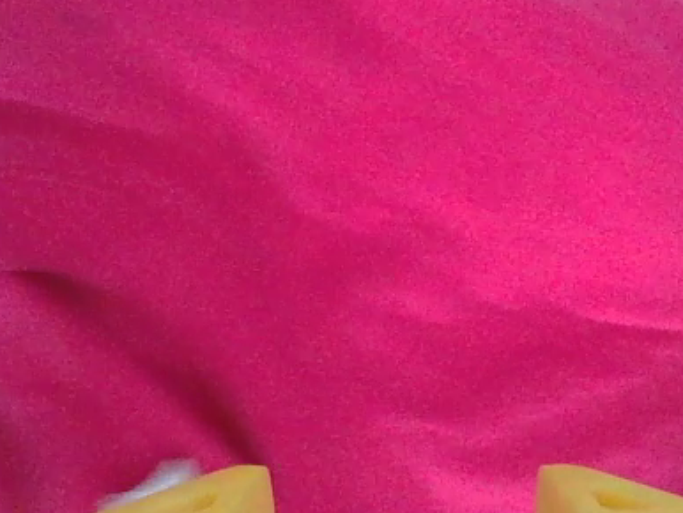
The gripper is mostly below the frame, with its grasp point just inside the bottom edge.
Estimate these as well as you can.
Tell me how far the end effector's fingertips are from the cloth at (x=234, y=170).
9.9 centimetres in a straight line.
